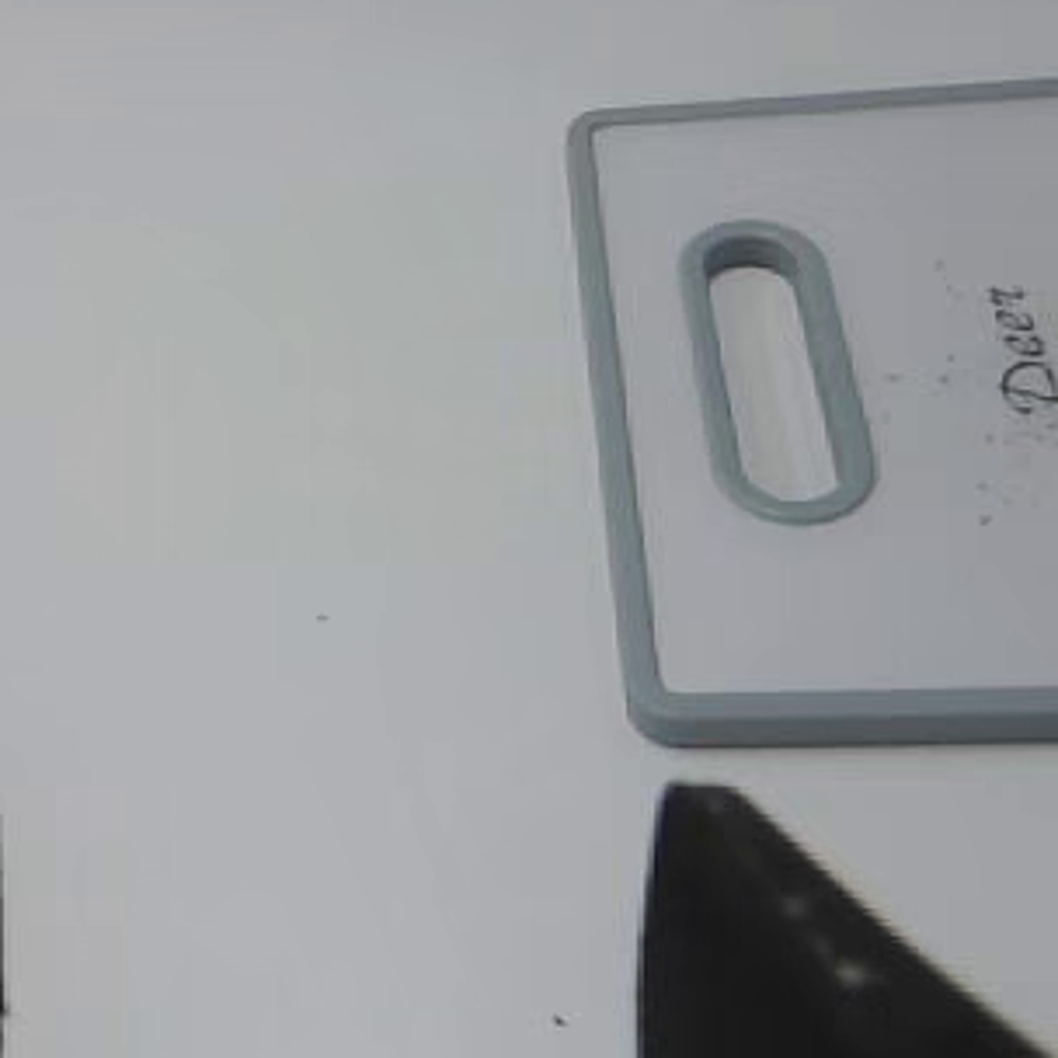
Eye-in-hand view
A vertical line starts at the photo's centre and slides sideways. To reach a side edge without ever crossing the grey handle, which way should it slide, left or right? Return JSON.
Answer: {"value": "left"}
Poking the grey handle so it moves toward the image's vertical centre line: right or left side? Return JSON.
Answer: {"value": "right"}
